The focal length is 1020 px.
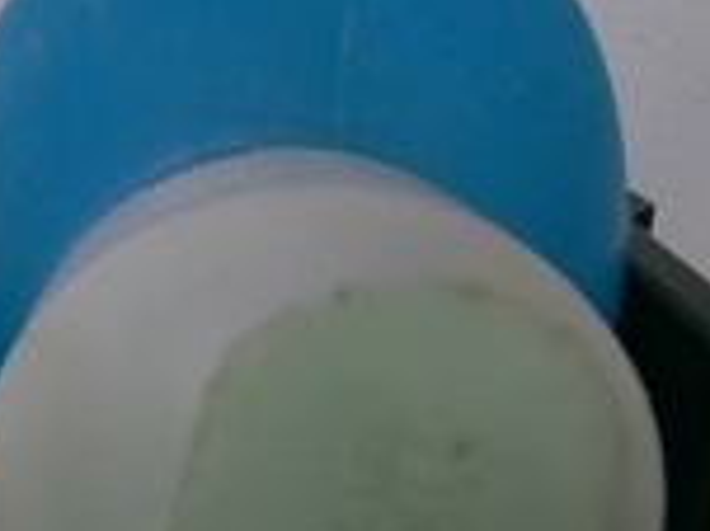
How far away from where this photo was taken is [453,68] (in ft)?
0.288

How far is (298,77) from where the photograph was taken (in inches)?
3.24

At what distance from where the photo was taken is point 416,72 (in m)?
0.086

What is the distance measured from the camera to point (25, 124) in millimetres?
83

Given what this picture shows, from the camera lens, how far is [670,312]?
0.095 metres

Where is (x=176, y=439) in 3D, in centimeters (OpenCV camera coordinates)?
(-1.0, 1.0, 5.8)

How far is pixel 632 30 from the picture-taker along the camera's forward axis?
24.4 centimetres

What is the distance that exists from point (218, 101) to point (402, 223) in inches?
0.95

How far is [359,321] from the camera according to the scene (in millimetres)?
59

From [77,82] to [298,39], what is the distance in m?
0.019

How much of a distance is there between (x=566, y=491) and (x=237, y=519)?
0.019 meters

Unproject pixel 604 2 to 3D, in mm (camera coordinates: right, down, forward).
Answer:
(54, -59, 241)

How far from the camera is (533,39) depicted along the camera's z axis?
0.093m

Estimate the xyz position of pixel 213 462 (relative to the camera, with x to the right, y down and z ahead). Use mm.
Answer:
(-8, 11, 58)

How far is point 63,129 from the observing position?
0.081 m

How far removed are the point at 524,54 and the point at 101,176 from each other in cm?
3.8
